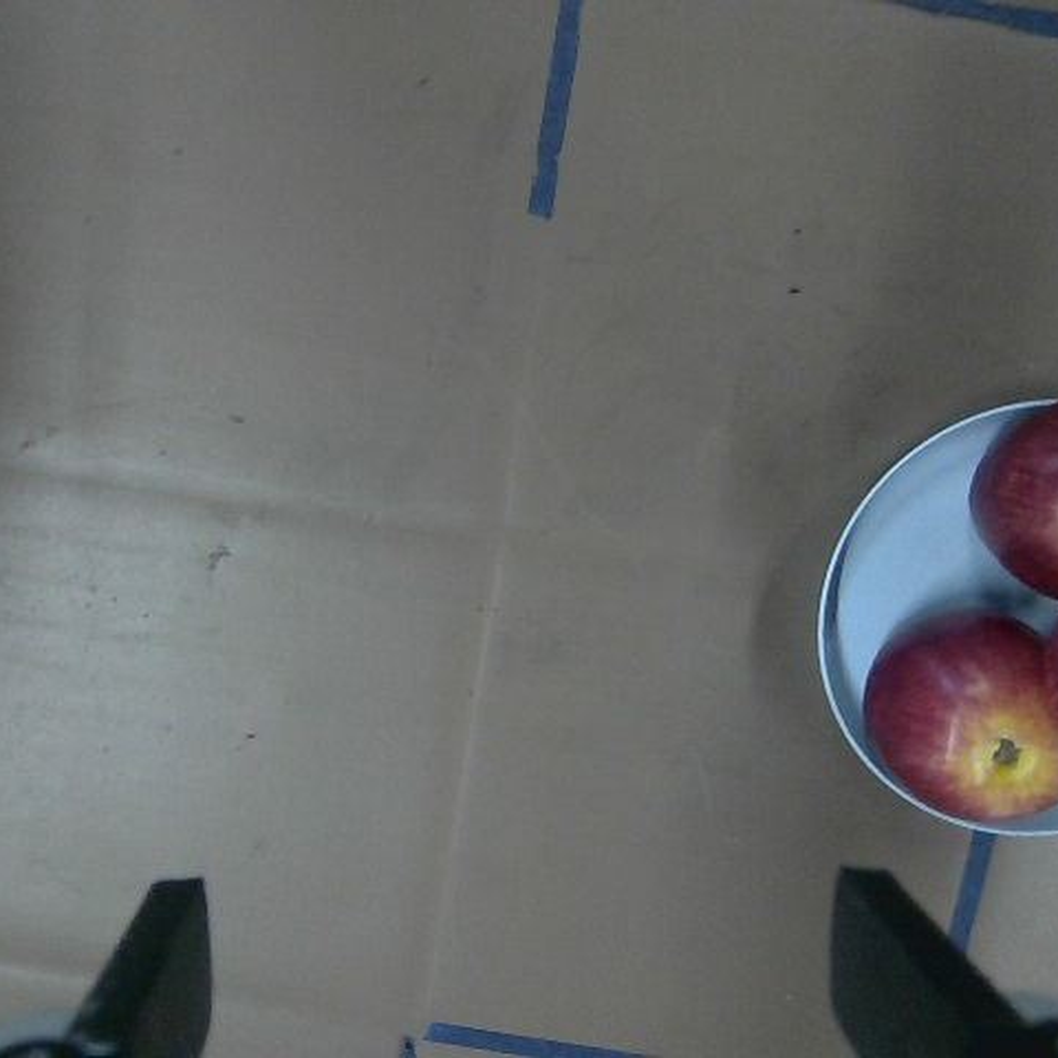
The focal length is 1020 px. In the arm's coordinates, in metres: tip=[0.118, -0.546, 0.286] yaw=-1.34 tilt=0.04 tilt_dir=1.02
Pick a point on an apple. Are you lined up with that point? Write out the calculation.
Apple: pixel (959, 721)
Where the gripper would land: (491, 615)
Offset right in the image: about 0.170 m
Offset up in the image: about -0.032 m
Image right, in the arm's axes = (cos(yaw), sin(yaw)) = (cos(-1.34), sin(-1.34)) = (0.229, -0.973)
Image up, in the arm's axes = (-sin(yaw), cos(yaw)) = (0.973, 0.229)
Move = offset right * image right + offset up * image up = 0.170 * (0.229, -0.973) + (-0.032) * (0.973, 0.229) = (0.008, -0.173) m
Target = tip + move = (0.118, -0.546) + (0.008, -0.173) = (0.126, -0.719) m
Distance to move = sqrt(0.008^2 + (-0.173)^2) = 0.173 m
Lined up (within 0.02 m)? 0.173 >= 0.02, so no
